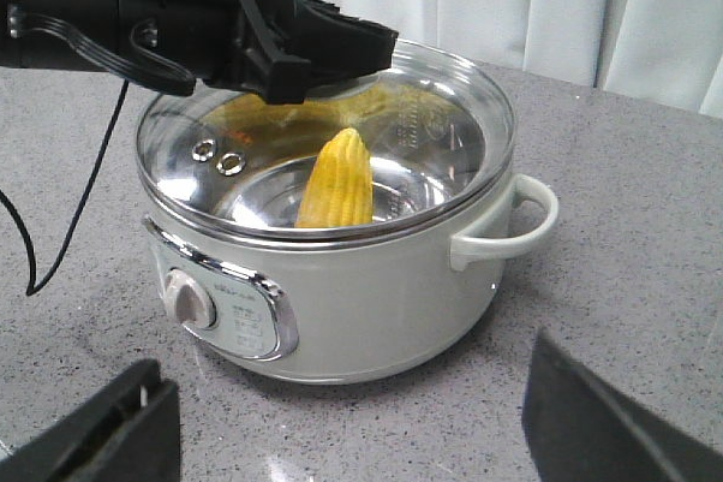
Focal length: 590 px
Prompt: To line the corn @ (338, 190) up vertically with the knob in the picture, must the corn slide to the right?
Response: no

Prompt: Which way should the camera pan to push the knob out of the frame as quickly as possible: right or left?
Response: right

